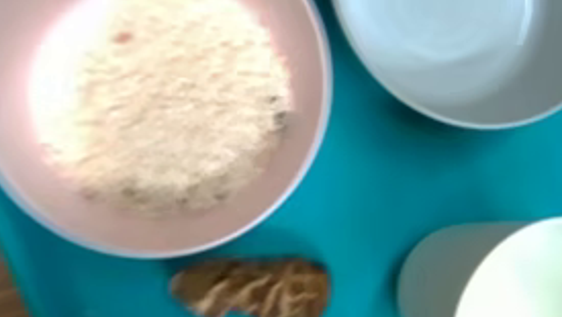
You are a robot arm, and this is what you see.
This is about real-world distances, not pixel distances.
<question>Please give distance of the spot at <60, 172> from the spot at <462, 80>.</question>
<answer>Best guess: 6.8 inches.</answer>
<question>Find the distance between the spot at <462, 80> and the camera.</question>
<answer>I'd say 11.5 inches.</answer>
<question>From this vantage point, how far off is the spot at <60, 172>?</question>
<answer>9.9 inches or so.</answer>
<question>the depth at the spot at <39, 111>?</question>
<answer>Around 10.0 inches.</answer>
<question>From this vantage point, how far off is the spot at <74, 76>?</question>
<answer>Roughly 10.2 inches from the viewpoint.</answer>
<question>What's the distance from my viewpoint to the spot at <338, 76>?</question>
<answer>Maybe 11.3 inches.</answer>
